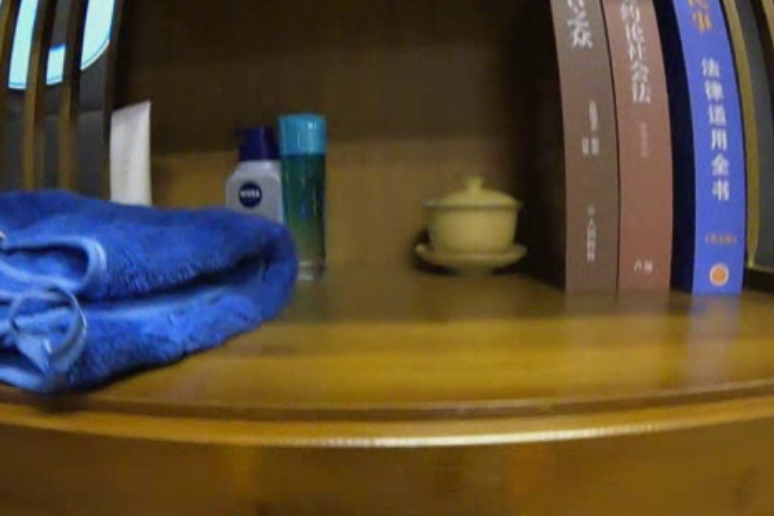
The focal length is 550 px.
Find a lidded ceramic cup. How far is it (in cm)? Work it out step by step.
Location: (473, 227)
Endpoints: (423, 228), (516, 222)
Size in the image = √((516 - 423)² + (228 - 222)²) = 93 px
True size ≈ 7.0 cm
Depth = focal length × true size / size in the image = 550 × 7.0 / 93 = 41.4 cm
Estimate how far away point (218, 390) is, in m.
0.169
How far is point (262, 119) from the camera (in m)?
0.465
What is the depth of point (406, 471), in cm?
14.3
